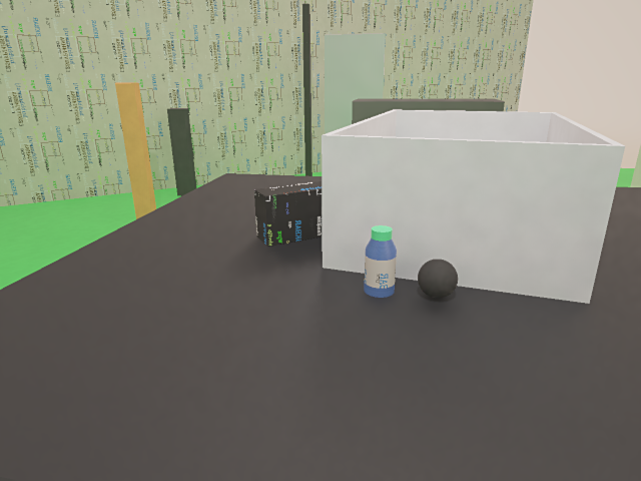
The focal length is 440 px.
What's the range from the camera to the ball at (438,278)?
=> 0.612 meters
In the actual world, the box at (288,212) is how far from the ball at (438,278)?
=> 0.337 meters
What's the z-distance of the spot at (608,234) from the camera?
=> 0.895 meters
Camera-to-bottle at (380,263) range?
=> 0.627 meters
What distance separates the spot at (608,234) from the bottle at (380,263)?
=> 0.568 meters
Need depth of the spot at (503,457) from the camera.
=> 0.373 meters
